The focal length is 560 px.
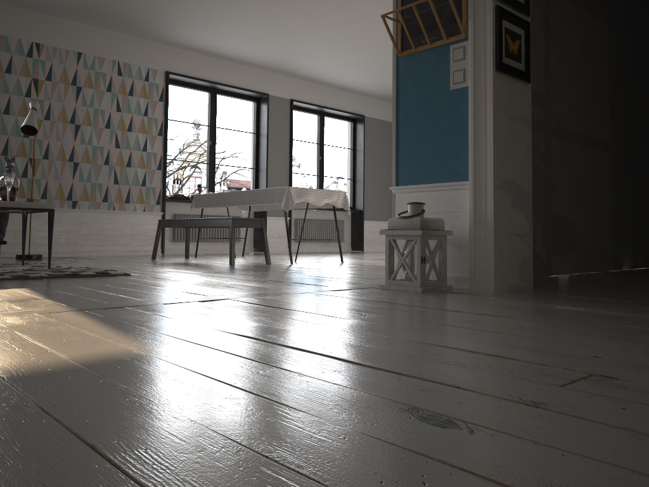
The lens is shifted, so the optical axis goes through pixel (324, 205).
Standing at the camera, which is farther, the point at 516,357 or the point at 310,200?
the point at 310,200

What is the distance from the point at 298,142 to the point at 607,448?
1965 inches

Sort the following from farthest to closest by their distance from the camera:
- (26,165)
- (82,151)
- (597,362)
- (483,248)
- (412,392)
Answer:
(82,151)
(26,165)
(483,248)
(597,362)
(412,392)

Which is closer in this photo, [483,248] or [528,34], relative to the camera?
[483,248]

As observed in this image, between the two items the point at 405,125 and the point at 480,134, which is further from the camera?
the point at 405,125

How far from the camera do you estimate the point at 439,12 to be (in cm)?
328

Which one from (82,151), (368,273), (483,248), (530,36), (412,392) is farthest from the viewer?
(82,151)

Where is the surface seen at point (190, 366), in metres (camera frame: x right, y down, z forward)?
(-0.29, 0.35, 1.22)

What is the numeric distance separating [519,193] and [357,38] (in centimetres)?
513

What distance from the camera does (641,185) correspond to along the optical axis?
570 centimetres

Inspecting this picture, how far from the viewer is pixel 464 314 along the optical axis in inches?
82.2

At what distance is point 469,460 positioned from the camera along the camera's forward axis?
719 mm

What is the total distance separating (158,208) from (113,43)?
231 cm

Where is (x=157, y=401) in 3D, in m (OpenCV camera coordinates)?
(-0.29, 0.34, 0.96)

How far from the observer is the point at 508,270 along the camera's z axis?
119 inches

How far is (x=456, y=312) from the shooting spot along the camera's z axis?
216 cm

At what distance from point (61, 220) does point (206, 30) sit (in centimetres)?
308

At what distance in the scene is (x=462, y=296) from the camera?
2732 millimetres

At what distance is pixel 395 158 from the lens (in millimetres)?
3483

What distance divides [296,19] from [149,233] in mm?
3505

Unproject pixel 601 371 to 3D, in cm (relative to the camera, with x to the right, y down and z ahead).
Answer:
(59, 36, 120)

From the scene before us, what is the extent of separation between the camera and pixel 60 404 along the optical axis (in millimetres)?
934

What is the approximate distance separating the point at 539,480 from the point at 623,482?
3.9 inches
